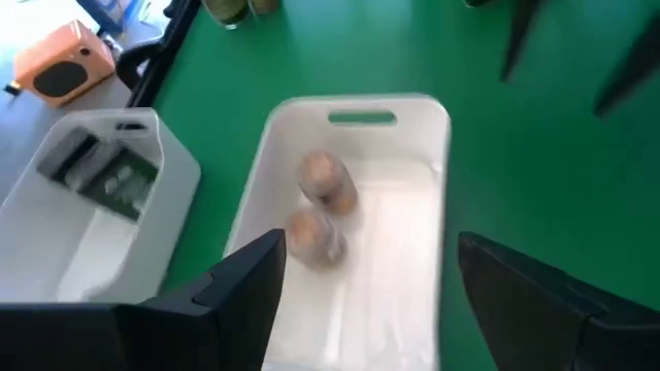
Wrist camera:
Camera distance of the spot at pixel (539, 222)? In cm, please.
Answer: 25.8 cm.
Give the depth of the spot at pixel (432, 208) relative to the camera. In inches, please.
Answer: 11.2 in.
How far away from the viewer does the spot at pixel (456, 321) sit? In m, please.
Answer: 0.243 m.
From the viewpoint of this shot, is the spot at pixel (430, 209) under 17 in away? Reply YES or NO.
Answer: YES.
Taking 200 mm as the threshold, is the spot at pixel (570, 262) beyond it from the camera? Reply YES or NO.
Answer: YES.
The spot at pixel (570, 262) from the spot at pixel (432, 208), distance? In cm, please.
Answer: 10.5 cm.
